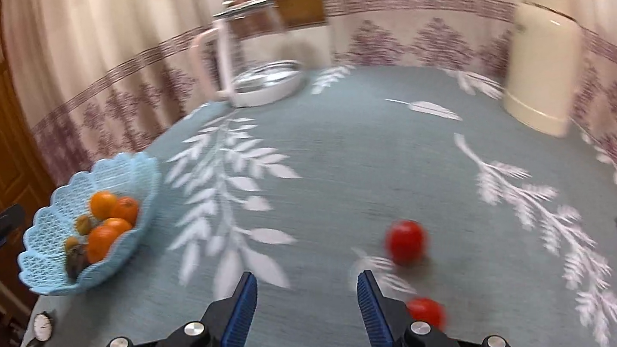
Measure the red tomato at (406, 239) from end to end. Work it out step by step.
Physical span ≈ 2.9 cm
Edge pixels: (406, 220), (406, 264)
Span in pixels = 264 − 220 = 44 px
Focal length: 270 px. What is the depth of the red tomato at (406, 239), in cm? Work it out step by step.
Distance = focal length × physical span ÷ span in pixels = 270 × 2.9 ÷ 44 = 17.8 cm
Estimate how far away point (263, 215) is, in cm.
23.7
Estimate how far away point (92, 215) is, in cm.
26.8
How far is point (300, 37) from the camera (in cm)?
55.9
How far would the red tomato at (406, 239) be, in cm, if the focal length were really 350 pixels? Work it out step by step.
Distance = focal length × physical span ÷ span in pixels = 350 × 2.9 ÷ 44 = 23.1 cm
